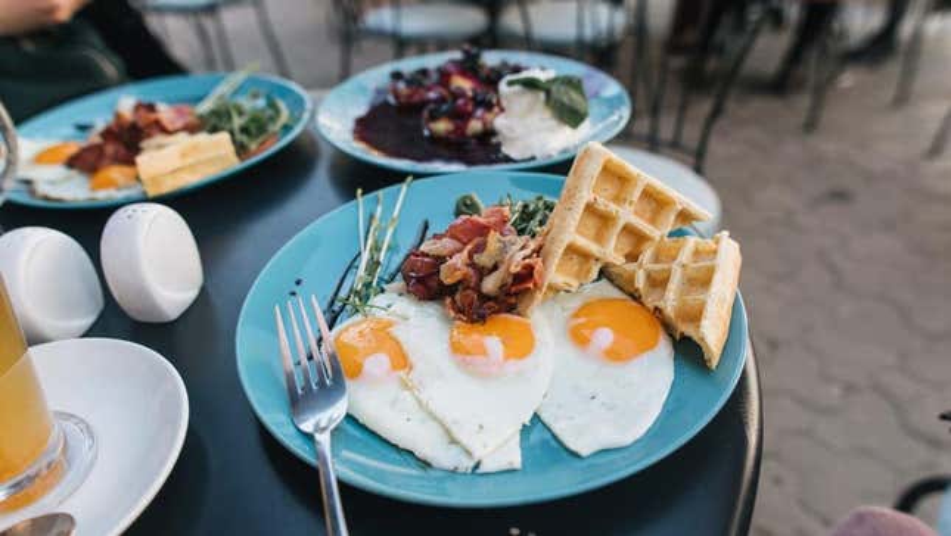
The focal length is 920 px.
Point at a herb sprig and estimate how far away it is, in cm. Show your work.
Location: (372, 251)
Endpoints: (356, 312), (407, 177)
Span in the image = √((407 − 356)² + (312 − 177)²) = 144 px
True span ≈ 8.6 cm
Distance = focal length × true span / span in the image = 920 × 8.6 / 144 = 54.9 cm
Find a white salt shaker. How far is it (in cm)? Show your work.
Location: (151, 262)
Endpoints: (133, 205), (170, 320)
Span in the image = √((170 − 133)² + (320 − 205)²) = 121 px
True span ≈ 6.9 cm
Distance = focal length × true span / span in the image = 920 × 6.9 / 121 = 52.5 cm
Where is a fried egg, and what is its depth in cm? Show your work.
Location: (395, 398)
Endpoints: (339, 326), (479, 471)
Span in the image = √((479 − 339)² + (471 − 326)²) = 202 px
True span ≈ 9.9 cm
Distance = focal length × true span / span in the image = 920 × 9.9 / 202 = 45.1 cm
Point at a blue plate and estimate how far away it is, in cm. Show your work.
Location: (537, 441)
Endpoints: (245, 308), (692, 436)
Span in the image = √((692 − 245)² + (436 − 308)²) = 465 px
True span ≈ 22.1 cm
Distance = focal length × true span / span in the image = 920 × 22.1 / 465 = 43.7 cm
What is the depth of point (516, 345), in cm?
46.6
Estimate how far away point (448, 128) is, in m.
0.716
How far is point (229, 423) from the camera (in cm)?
46.1
